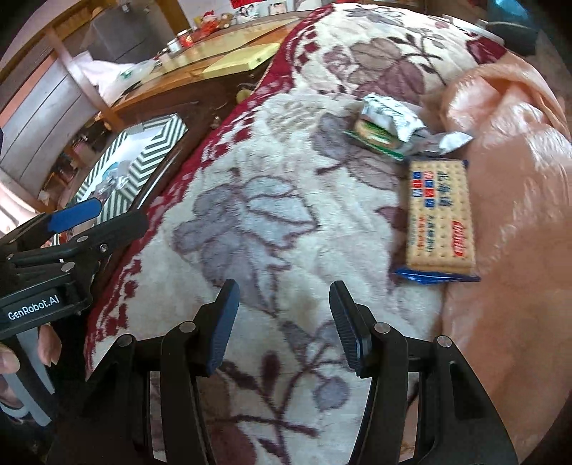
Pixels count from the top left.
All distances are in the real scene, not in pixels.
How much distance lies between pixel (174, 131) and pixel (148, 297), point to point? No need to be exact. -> around 237 mm
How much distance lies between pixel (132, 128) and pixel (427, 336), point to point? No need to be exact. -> around 561 mm
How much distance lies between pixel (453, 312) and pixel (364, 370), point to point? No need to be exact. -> around 118 mm
